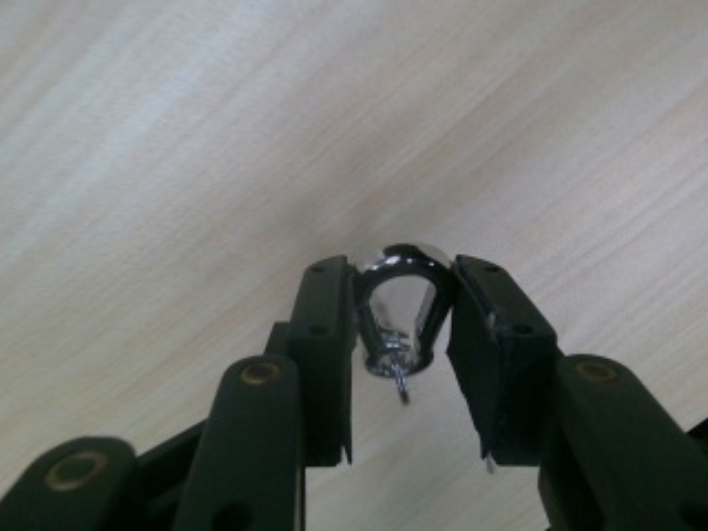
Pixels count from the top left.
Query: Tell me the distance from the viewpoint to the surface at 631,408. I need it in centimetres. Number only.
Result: 6
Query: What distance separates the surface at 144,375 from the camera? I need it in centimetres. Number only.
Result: 15
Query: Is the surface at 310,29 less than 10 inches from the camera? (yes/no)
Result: yes
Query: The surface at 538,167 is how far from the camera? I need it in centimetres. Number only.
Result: 14
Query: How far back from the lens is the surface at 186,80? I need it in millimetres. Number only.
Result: 125
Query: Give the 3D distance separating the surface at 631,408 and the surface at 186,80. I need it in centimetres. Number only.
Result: 12
